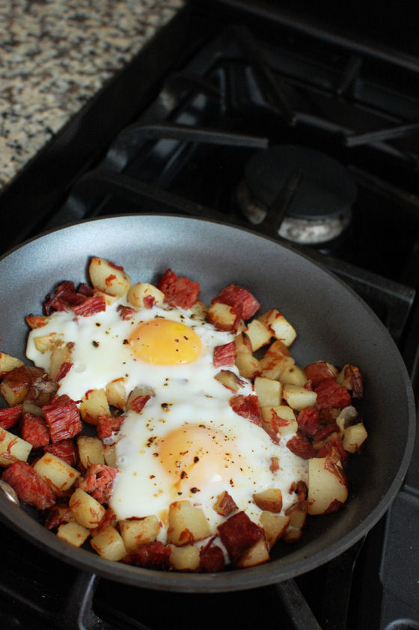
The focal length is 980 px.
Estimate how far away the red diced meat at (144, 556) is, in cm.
50.1
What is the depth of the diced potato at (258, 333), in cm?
61.4
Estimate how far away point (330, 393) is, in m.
0.579
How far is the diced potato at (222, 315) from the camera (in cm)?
61.5
